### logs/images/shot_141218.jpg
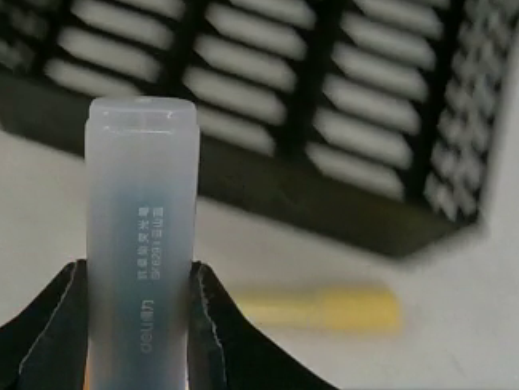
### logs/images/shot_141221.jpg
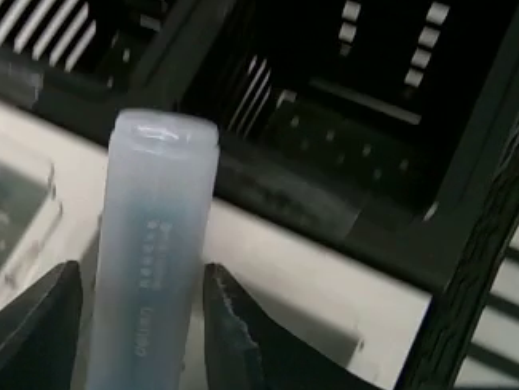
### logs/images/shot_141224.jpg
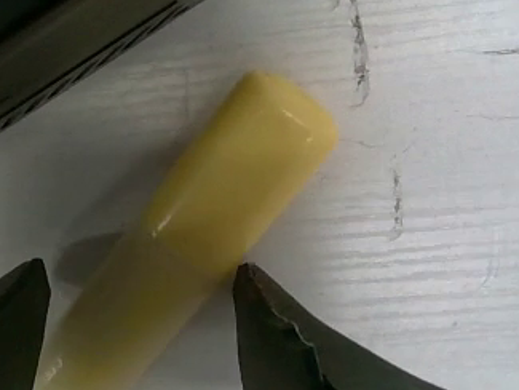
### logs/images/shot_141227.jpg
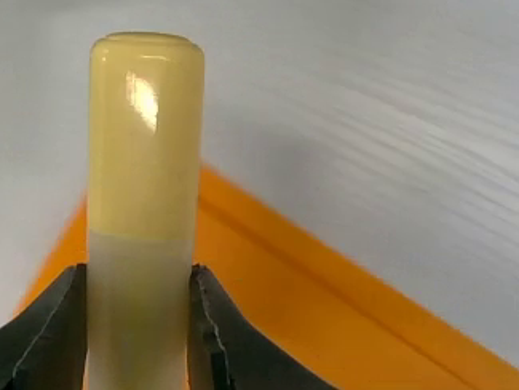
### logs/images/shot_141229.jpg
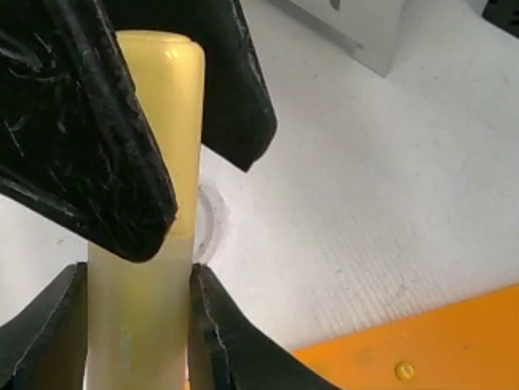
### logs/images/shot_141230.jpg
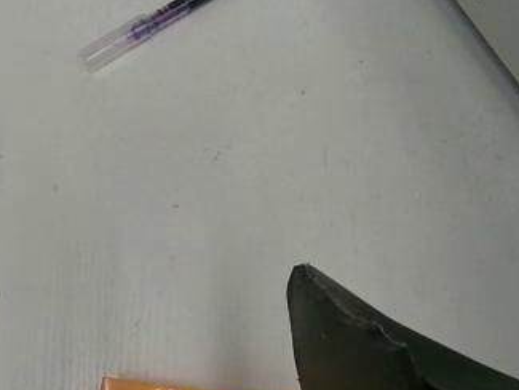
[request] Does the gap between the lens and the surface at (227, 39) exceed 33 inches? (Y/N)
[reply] N
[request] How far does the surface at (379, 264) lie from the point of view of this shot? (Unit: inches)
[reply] 12.0
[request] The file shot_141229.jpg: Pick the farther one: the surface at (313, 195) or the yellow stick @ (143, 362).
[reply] surface at (313, 195)
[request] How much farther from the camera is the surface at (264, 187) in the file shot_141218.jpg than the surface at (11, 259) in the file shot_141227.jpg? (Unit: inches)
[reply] 2.4
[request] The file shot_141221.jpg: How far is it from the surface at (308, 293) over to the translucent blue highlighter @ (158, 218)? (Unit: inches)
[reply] 1.8
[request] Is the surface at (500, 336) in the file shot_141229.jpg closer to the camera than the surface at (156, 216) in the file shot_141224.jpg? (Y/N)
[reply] N
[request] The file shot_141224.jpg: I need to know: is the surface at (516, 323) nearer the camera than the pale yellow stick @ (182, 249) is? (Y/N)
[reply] N
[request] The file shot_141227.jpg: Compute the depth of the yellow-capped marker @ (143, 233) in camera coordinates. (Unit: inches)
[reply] 5.2
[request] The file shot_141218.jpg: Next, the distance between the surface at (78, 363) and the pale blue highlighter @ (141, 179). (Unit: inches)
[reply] 1.5
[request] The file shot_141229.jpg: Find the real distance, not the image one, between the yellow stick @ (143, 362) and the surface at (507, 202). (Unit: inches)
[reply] 8.7
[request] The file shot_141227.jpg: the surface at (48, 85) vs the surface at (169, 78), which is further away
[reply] surface at (48, 85)
